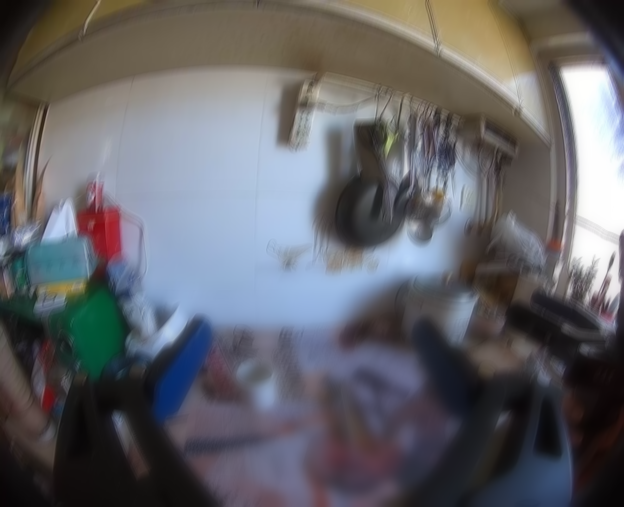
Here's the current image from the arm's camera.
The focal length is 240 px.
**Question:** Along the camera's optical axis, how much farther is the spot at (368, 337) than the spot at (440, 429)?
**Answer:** 41.5 cm.

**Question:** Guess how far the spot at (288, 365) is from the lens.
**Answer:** 62.9 cm.

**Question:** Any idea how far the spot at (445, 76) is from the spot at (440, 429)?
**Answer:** 89.0 cm.

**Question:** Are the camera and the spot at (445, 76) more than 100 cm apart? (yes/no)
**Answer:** No.

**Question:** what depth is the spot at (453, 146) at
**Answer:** 67.2 cm.

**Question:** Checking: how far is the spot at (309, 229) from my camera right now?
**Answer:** 70.1 cm.

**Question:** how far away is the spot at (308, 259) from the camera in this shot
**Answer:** 72.2 cm.

